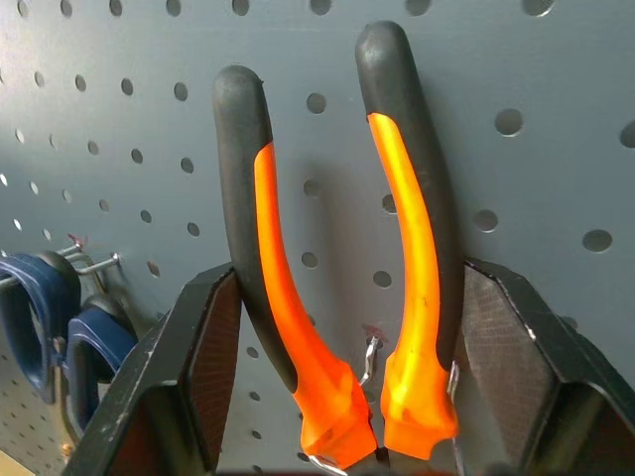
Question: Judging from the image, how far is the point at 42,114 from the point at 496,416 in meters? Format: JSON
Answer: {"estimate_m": 0.189}

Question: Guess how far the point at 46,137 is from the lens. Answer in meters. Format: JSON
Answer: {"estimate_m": 0.161}

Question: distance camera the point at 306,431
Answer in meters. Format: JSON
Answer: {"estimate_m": 0.097}

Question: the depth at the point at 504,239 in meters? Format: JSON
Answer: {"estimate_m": 0.101}

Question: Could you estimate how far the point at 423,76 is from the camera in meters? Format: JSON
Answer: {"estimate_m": 0.095}

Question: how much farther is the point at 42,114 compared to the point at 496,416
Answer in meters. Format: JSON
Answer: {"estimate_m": 0.079}

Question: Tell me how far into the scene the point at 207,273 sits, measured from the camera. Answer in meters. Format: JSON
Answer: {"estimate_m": 0.088}

